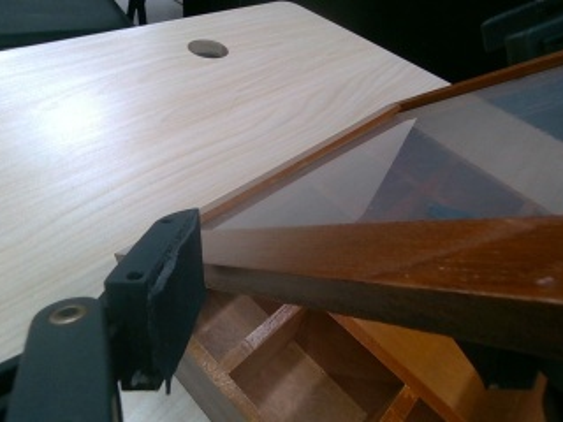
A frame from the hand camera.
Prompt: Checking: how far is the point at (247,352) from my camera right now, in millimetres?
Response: Maybe 167 millimetres.

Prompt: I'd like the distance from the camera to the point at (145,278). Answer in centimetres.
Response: Close to 7.1 centimetres.

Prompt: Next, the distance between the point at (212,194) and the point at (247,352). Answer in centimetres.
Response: That's roughly 15.8 centimetres.

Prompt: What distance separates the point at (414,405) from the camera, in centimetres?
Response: I'd say 16.8 centimetres.

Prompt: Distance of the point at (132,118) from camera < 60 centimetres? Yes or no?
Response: Yes

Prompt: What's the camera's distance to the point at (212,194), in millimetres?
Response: I'd say 300 millimetres.

